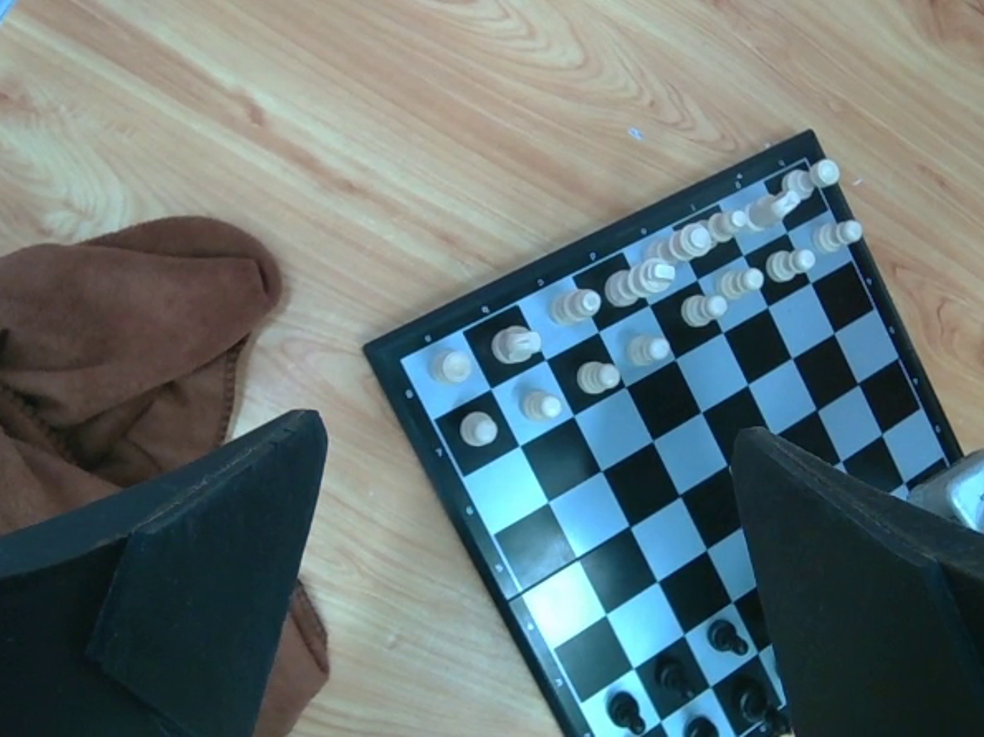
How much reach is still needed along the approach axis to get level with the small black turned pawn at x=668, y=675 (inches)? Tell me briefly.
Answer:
Estimated 0.9 inches.
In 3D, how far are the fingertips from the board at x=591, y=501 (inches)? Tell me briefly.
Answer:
Around 8.6 inches to the board at x=591, y=501.
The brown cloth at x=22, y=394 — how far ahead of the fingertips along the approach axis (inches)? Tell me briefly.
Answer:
About 3.2 inches along the axis.
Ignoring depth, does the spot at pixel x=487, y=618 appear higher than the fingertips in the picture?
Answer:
No.
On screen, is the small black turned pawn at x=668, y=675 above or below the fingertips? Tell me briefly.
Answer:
In the image, the small black turned pawn at x=668, y=675 is below the fingertips.
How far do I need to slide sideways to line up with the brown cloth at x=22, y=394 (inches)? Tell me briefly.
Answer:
About 8.0 inches to the left, I think.
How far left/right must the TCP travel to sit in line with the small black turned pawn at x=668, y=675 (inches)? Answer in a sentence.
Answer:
It comes to 2.8 inches to the right.
